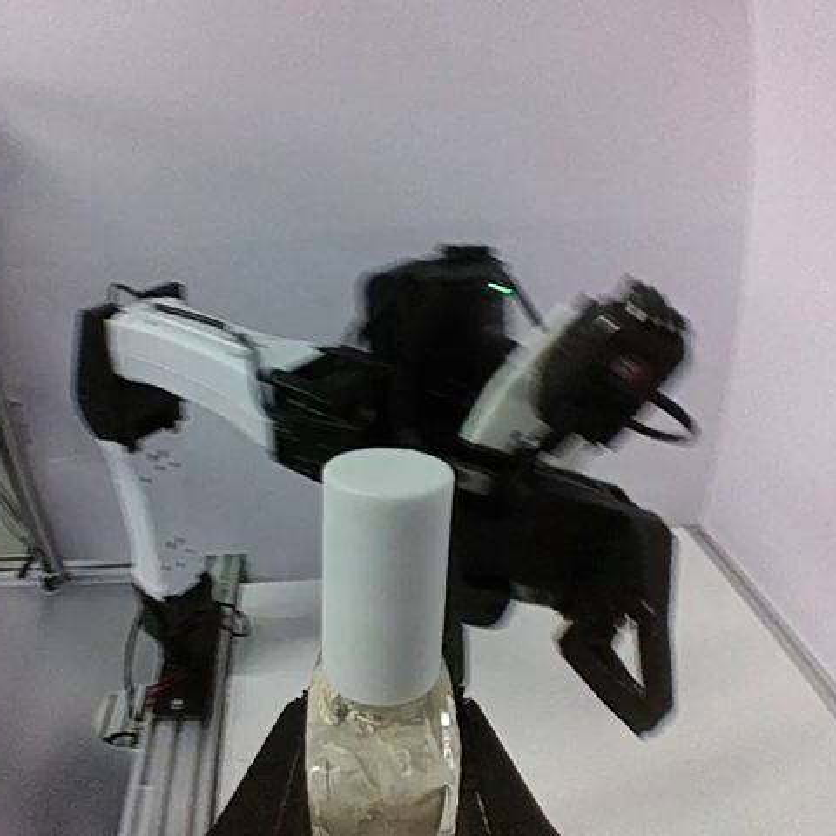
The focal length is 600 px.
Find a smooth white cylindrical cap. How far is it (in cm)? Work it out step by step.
Pixel: (387, 495)
Endpoints: (323, 576), (446, 576)
Apparent size = 446 - 323 = 123 px
Real size ~ 1.6 cm
Depth = focal length * real size / apparent size = 600 * 1.6 / 123 = 7.8 cm
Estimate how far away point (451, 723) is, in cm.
7.9
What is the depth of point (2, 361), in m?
0.697
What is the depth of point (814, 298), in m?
0.611
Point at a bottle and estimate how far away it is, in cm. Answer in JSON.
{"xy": [384, 723], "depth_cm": 7.5}
